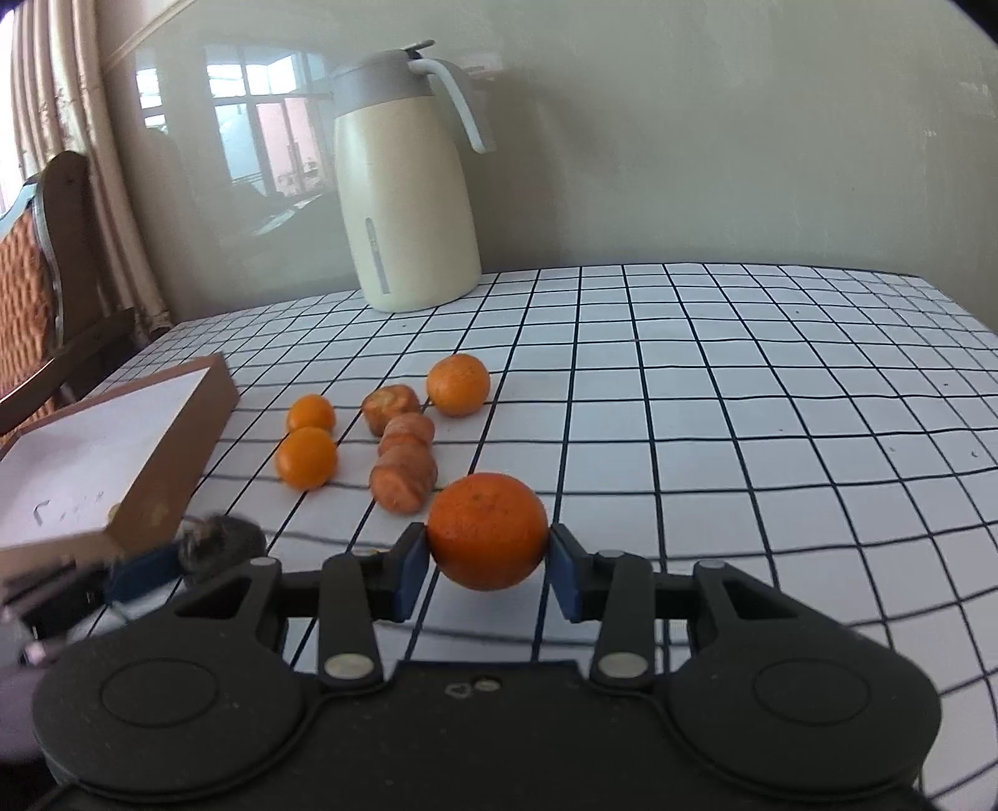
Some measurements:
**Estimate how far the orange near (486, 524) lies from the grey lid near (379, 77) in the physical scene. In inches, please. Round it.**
16 in.

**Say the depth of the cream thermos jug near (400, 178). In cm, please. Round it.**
38 cm.

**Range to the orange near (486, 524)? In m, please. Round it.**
0.12 m.

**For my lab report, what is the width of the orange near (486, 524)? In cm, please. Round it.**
3 cm.

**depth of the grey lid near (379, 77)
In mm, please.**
332 mm.

